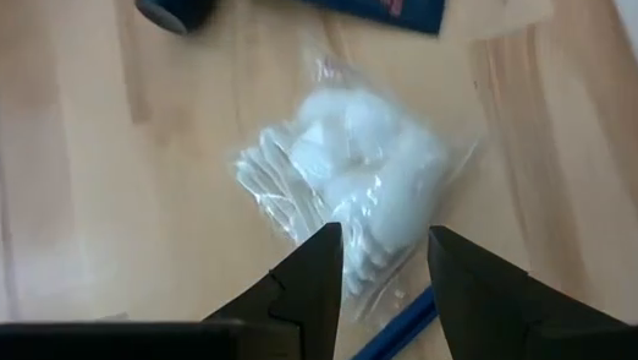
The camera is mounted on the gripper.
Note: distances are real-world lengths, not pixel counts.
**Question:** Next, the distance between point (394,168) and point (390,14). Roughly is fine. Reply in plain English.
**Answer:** The distance from point (394,168) to point (390,14) is 77 millimetres.

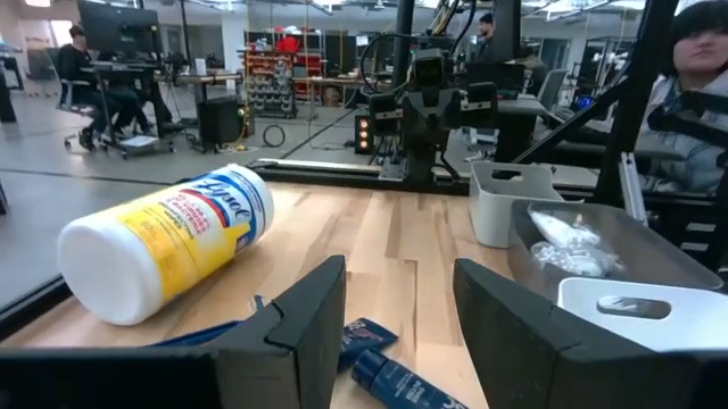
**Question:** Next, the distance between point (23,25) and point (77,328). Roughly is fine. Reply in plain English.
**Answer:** The distance from point (23,25) to point (77,328) is 4449 millimetres.

